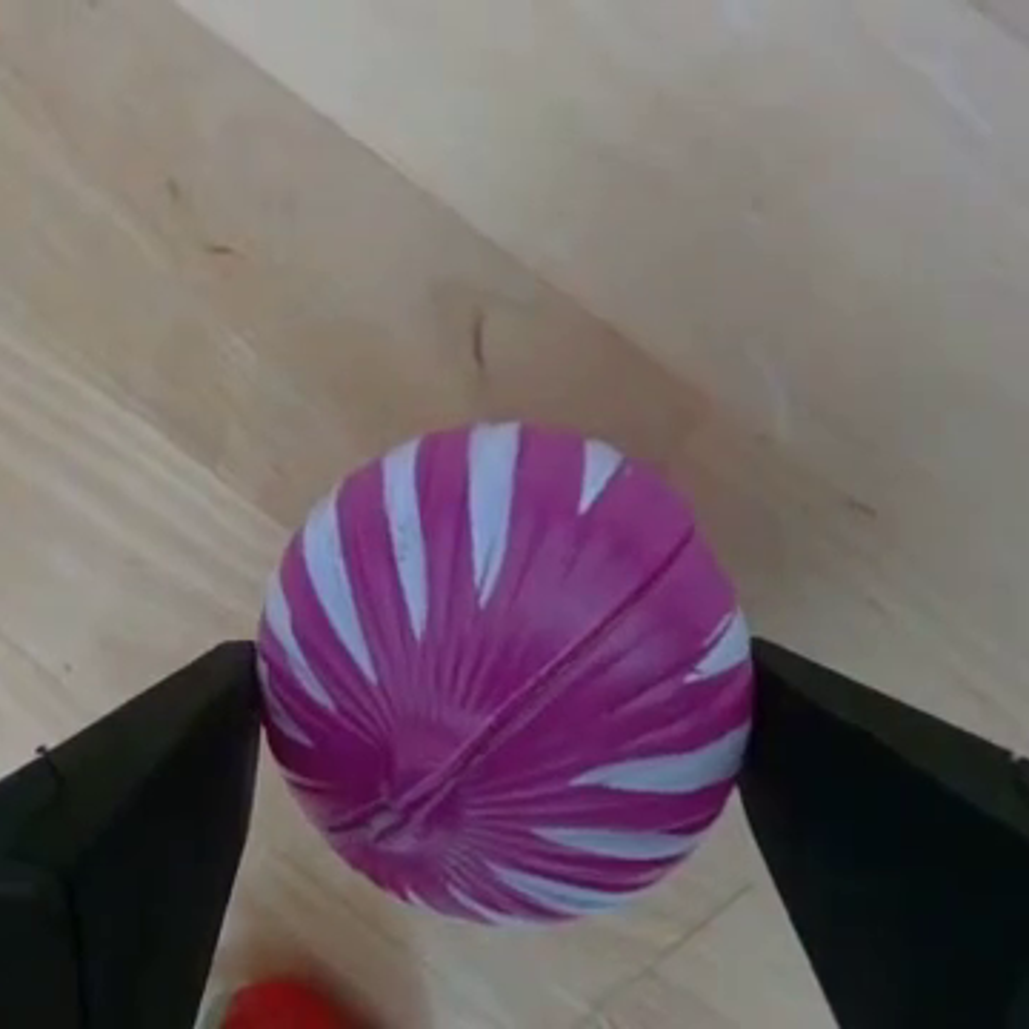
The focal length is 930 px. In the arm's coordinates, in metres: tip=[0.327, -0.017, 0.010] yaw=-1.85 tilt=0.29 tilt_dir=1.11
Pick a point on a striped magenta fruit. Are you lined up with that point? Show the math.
Striped magenta fruit: pixel (504, 673)
Spot straight below the gripper: (489, 678)
Offset right in the picture: about 0.005 m
Offset up in the picture: about 0.011 m
Picture right, in the arm's axes = (cos(yaw), sin(yaw)) = (cos(-1.85), sin(-1.85)) = (-0.276, -0.961)
Picture up, in the arm's axes = (-sin(yaw), cos(yaw)) = (0.961, -0.276)
Move = offset right * picture right + offset up * picture up = 0.005 * (-0.276, -0.961) + 0.011 * (0.961, -0.276) = (0.009, -0.008) m
Goal = tip + move = (0.327, -0.017) + (0.009, -0.008) = (0.336, -0.025) m
Length of the move = sqrt(0.009^2 + (-0.008)^2) = 0.012 m
Lined up (within 0.02 m)? 0.012 < 0.02, so yes
